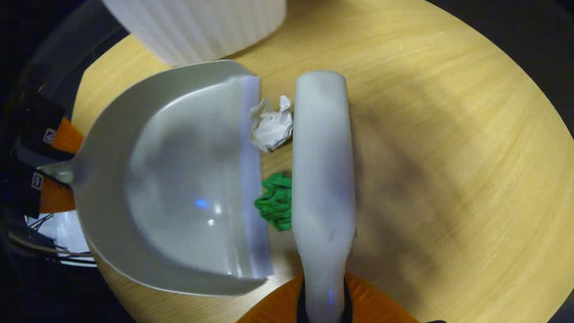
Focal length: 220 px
> The spot at (394, 80) — depth?
approx. 15.5 cm
> Report the depth value at the spot at (441, 213).
approx. 12.5 cm
> depth from camera for the spot at (456, 289)
approx. 10.8 cm
> i need the depth for the spot at (454, 216)
approx. 12.2 cm
> How far away from the viewer does the spot at (401, 259) sit?
approx. 12.4 cm
> the spot at (398, 154) or the spot at (316, 235) nearer to camera
the spot at (316, 235)
> how far the spot at (316, 235) from the spot at (401, 259)
approx. 8.5 cm
